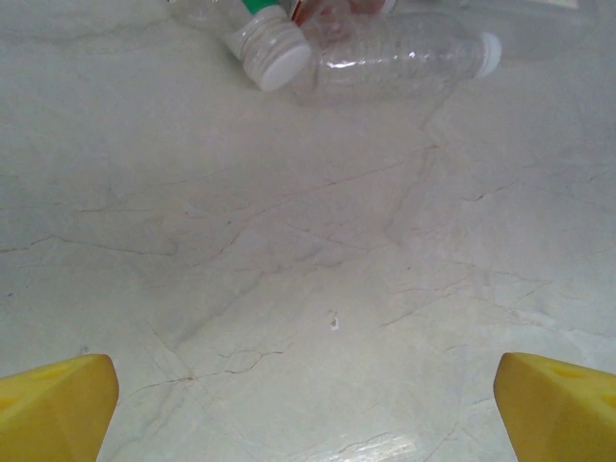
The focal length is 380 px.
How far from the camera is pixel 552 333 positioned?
28.5 centimetres

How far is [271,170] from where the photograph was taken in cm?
24.3

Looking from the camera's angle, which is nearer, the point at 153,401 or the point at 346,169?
the point at 153,401

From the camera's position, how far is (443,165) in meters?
0.29

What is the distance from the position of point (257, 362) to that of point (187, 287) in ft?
0.19

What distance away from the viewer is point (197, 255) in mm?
215

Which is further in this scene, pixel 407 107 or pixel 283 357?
pixel 407 107

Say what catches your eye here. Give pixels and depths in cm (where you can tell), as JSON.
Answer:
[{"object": "white-cap bottle", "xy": [265, 53], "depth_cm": 21.6}, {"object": "clear bottle", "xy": [395, 63]}]

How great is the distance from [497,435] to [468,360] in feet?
0.17

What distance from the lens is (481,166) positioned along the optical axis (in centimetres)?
30.3

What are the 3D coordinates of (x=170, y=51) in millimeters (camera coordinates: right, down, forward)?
(-84, -116, 240)

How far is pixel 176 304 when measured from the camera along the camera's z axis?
20.5 cm

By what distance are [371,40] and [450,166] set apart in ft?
0.38

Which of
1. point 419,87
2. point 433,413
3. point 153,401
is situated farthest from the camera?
point 419,87

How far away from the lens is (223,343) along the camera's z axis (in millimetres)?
208

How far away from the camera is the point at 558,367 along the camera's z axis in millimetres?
82

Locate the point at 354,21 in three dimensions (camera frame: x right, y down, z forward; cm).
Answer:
(3.3, -13.4, 23.8)

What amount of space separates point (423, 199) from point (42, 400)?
0.833 feet
